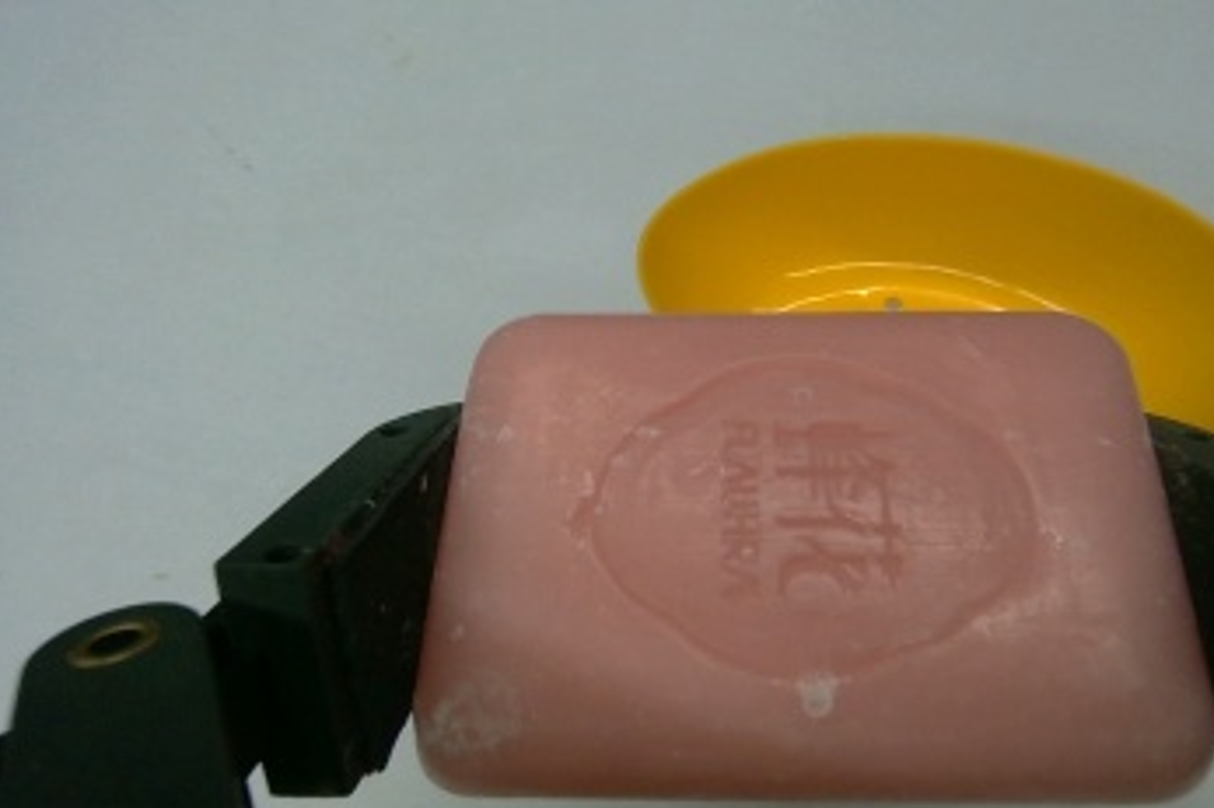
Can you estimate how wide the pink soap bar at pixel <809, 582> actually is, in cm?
about 4.8 centimetres
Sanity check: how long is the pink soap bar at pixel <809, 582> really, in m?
about 0.073 metres
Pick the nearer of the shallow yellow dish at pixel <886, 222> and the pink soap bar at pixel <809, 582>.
the pink soap bar
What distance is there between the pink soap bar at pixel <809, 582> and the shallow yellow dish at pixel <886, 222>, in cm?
about 12.8 centimetres
